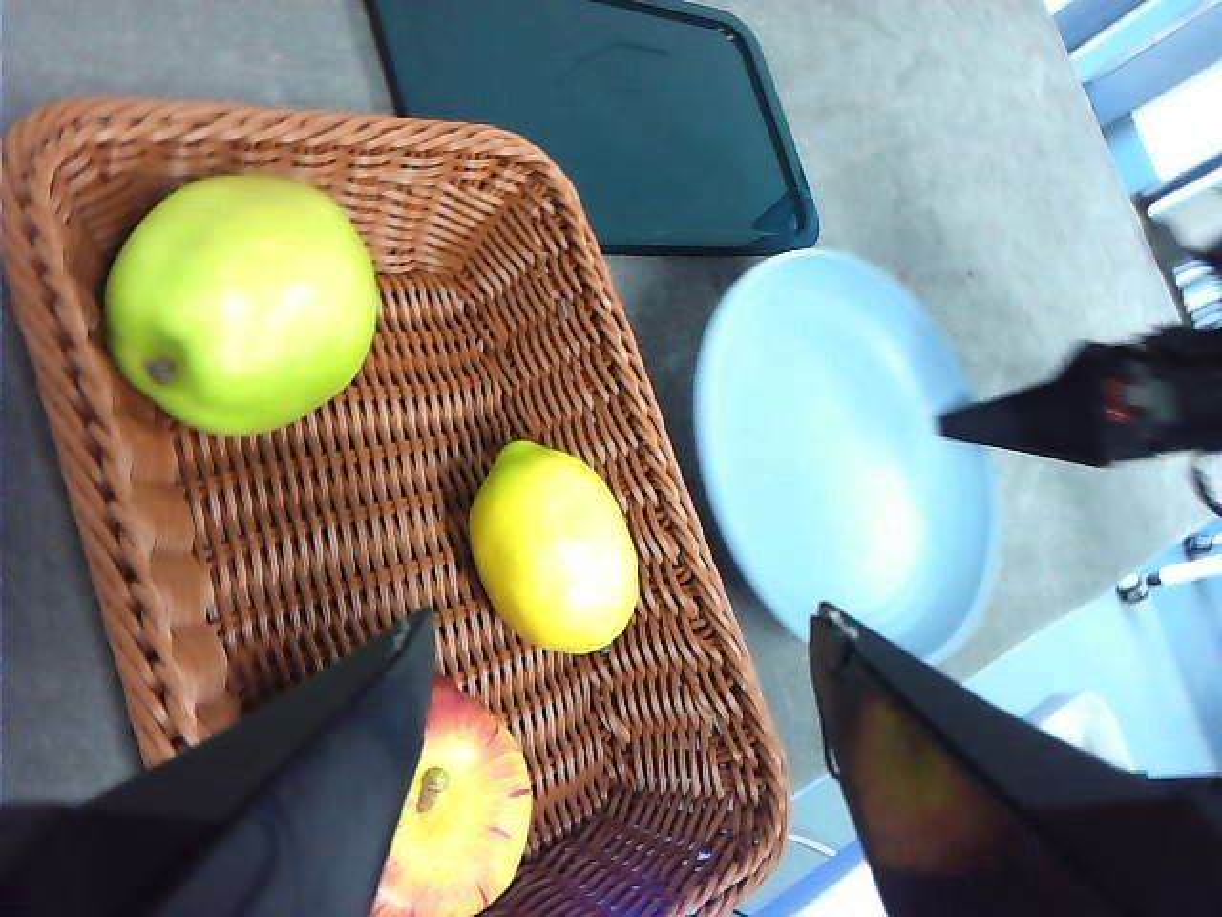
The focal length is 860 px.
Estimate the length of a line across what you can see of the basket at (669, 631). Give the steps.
Actual size: about 19.7 cm
Edges: (96, 592), (667, 432)
Apparent size = sqrt((667 - 96)^2 + (592 - 432)^2) = 593 px
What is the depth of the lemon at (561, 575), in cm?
30.7
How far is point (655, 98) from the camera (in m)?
0.499
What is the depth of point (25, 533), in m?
0.261
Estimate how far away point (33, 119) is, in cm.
24.1
